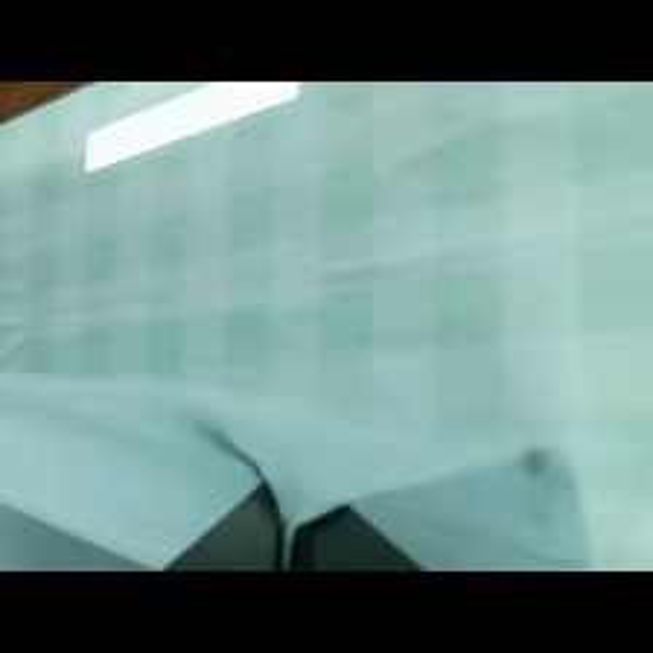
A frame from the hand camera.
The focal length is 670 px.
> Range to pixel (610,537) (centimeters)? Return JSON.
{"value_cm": 32}
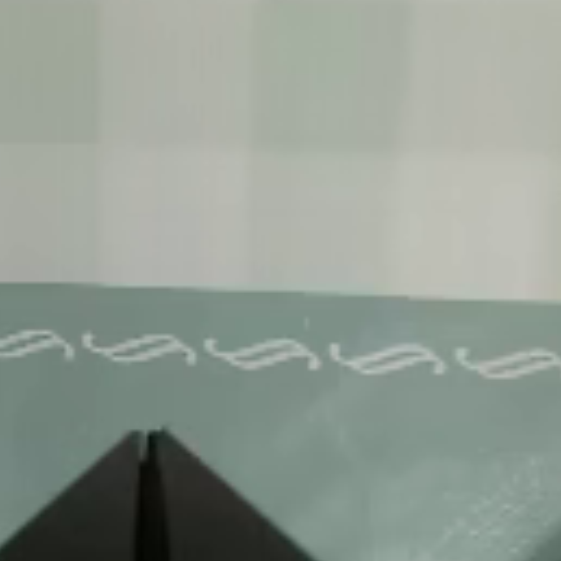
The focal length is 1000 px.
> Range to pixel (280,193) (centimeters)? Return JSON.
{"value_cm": 28}
